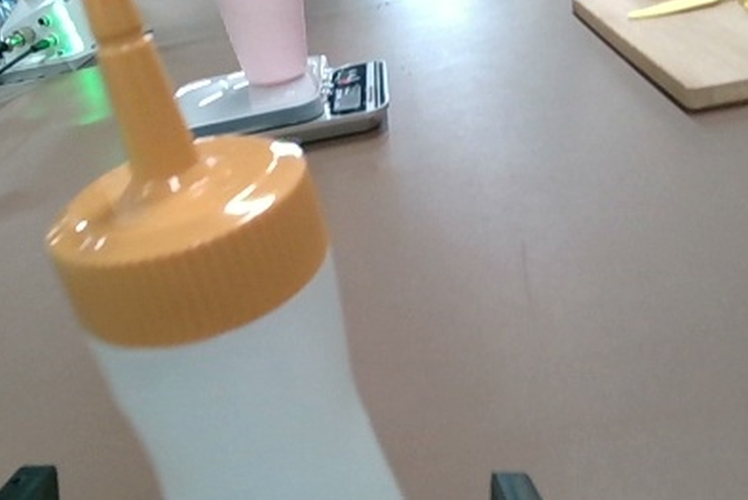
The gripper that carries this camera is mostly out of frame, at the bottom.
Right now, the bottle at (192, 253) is 0.070 metres from the gripper tips.
